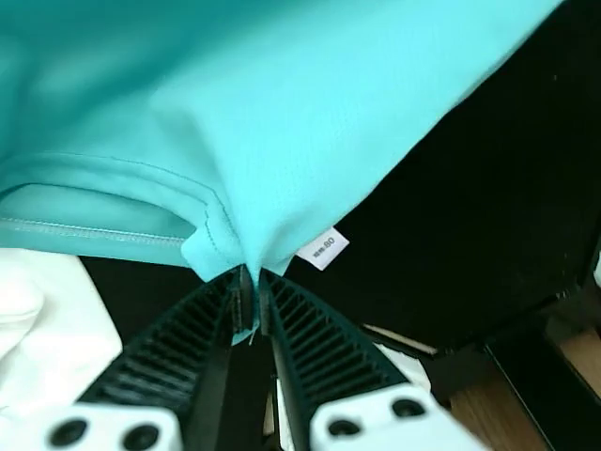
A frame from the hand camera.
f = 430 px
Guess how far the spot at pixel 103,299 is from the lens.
260 mm
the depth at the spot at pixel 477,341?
270 mm
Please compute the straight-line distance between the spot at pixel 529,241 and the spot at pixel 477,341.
71 mm
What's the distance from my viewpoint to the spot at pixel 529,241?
243 mm
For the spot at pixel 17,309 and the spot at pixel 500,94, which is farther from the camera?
The spot at pixel 17,309
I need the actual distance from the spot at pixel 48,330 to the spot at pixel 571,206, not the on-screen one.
311 mm
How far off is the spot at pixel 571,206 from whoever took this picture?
235 mm
